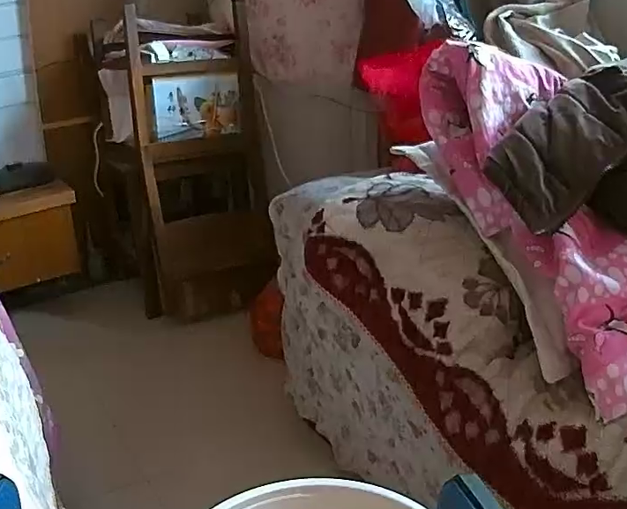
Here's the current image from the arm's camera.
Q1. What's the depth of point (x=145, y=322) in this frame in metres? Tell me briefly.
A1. The z-distance from the camera to point (x=145, y=322) is 1.55 meters.

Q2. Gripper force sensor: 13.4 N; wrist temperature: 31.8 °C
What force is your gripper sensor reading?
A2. My gripper force sensor reads 13.4 N.

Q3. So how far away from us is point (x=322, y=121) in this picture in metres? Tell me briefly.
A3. Point (x=322, y=121) has a depth from the camera of 1.65 meters.

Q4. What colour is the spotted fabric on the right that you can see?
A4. The spotted fabric is pink.

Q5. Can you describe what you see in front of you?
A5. I see a lived-in room with a large piece of furniture draped in a patterned cover and piled with fabrics, a wooden stand against the far wall, and a pale round rim at the bottom edge.

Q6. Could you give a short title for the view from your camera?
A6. Cluttered room with draped fabrics

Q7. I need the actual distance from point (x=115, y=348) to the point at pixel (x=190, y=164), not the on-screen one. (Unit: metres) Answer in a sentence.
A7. The distance separating point (x=115, y=348) and the point at pixel (x=190, y=164) is roughly 0.56 meters.

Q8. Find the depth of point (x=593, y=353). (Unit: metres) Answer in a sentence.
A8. Relative to the camera, point (x=593, y=353) sits at a depth of 0.49 meters.

